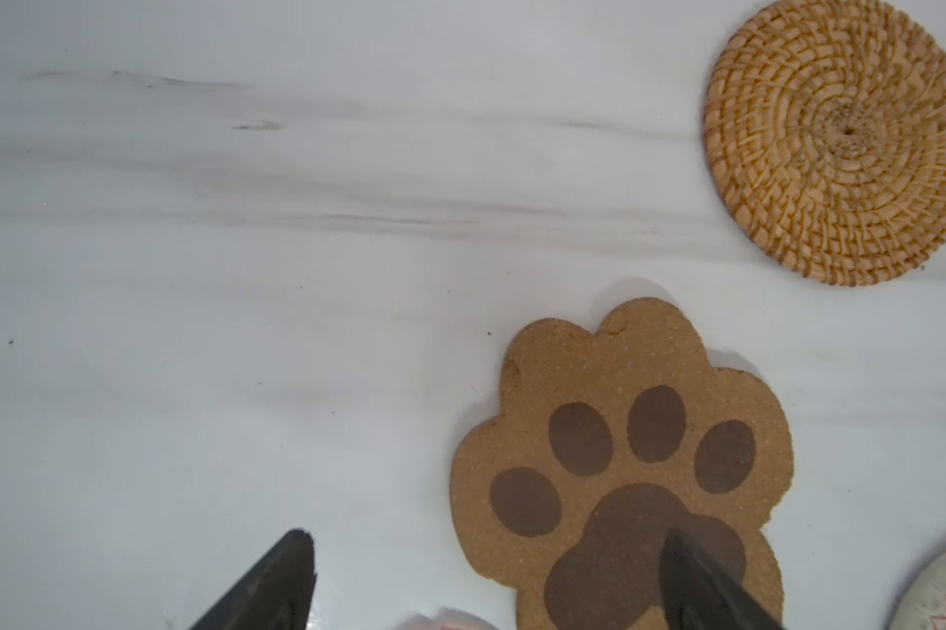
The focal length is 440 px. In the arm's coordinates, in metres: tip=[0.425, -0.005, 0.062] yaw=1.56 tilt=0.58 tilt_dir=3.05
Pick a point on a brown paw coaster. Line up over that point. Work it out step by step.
Brown paw coaster: pixel (633, 443)
Spot straight below the gripper: (474, 494)
Offset right in the image ≈ 0.054 m
Offset up in the image ≈ 0.015 m
Image right, in the arm's axes = (cos(yaw), sin(yaw)) = (cos(1.56), sin(1.56)) = (0.011, 1.000)
Image up, in the arm's axes = (-sin(yaw), cos(yaw)) = (-1.000, 0.011)
Move = offset right × image right + offset up × image up = 0.054 × (0.011, 1.000) + 0.015 × (-1.000, 0.011) = (-0.014, 0.054) m
Target = tip + move = (0.425, -0.005) + (-0.014, 0.054) = (0.411, 0.049) m
Length of the move = √((-0.014)² + 0.054²) = 0.056 m
Lined up already (within 0.02 m)? 0.056 ≥ 0.02, so no
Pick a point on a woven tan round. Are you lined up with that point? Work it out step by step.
Woven tan round: pixel (839, 115)
Spot straight below the gripper: (474, 494)
Offset right in the image ≈ 0.138 m
Offset up in the image ≈ 0.126 m
Image right, in the arm's axes = (cos(yaw), sin(yaw)) = (cos(1.56), sin(1.56)) = (0.011, 1.000)
Image up, in the arm's axes = (-sin(yaw), cos(yaw)) = (-1.000, 0.011)
Move = offset right × image right + offset up × image up = 0.138 × (0.011, 1.000) + 0.126 × (-1.000, 0.011) = (-0.124, 0.139) m
Target = tip + move = (0.425, -0.005) + (-0.124, 0.139) = (0.301, 0.134) m
Length of the move = √((-0.124)² + 0.139²) = 0.186 m
Lined up (within 0.02 m)? 0.186 ≥ 0.02, so no
